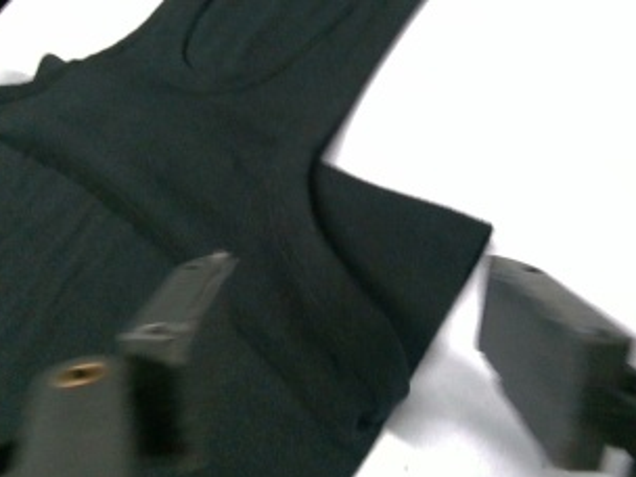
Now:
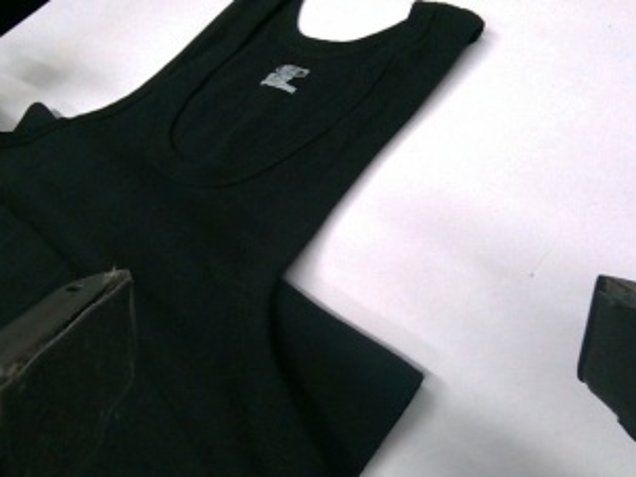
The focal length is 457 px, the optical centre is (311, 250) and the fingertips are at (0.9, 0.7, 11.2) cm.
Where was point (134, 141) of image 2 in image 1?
[148, 66]
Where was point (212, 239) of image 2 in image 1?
[239, 136]
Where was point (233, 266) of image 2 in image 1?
[264, 154]
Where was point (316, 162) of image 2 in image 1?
[340, 42]
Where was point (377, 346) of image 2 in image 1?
[431, 207]
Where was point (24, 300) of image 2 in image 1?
[60, 236]
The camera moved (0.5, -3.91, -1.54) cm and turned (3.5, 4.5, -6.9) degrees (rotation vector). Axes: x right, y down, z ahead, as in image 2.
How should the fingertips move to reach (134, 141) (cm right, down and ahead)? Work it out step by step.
Match in image 1: (148, 66)
Lens distortion: small
Without the rotation = (148, 66) rotated by (-3.5, -4.5, 6.9) degrees = (133, 72)
Disparity in y = 72 − 141 = -69 px
Pixels from centre = 72 − 250 = -178 px
Depth = (focal length × move down − pixels from centre × move ahead) ÷ disparity = (457 × (-3.91) − (-178) × (-1.54)) ÷ (-69) = (-1786.87 − 274.12) ÷ (-69) = -2060.99 ÷ (-69) = 29.9 cm
Right of the camera = (x − centre x) × depth ÷ focal length = (134 − 311) × 29.9 ÷ 457 = -11.6 cm
Down from the camera = (y − centre y) × depth ÷ focal length = (141 − 250) × 29.9 ÷ 457 = -7.1 cm
From the fingertips = (right, down, depth) − fingertips = (-11.6, -7.1, 29.9) − (0.9, 0.7, 11.2) = (-12.5, -7.8, 18.7) cm
Would closing now pinch that exact spot? no
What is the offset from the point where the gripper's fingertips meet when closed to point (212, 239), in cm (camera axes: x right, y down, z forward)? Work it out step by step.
Match in image 1: (239, 136)
Lens distortion: small
Without the rotation = (239, 136) rotated by (-3.5, -4.5, 6.9) degrees = (216, 154)
Disparity in y = 154 − 239 = -85 px
Pixels from centre = 154 − 250 = -96 px
Depth = (focal length × move down − pixels from centre × move ahead) ÷ disparity = (457 × (-3.91) − (-96) × (-1.54)) ÷ (-85) = (-1786.87 − 147.84) ÷ (-85) = -1934.71 ÷ (-85) = 22.8 cm
Right of the camera = (x − centre x) × depth ÷ focal length = (212 − 311) × 22.8 ÷ 457 = -4.9 cm
Down from the camera = (y − centre y) × depth ÷ focal length = (239 − 250) × 22.8 ÷ 457 = -0.5 cm
From the fingertips = (right, down, depth) − fingertips = (-4.9, -0.5, 22.8) − (0.9, 0.7, 11.2) = (-5.8, -1.2, 11.6) cm
Would closing now pinch that exact spot? no
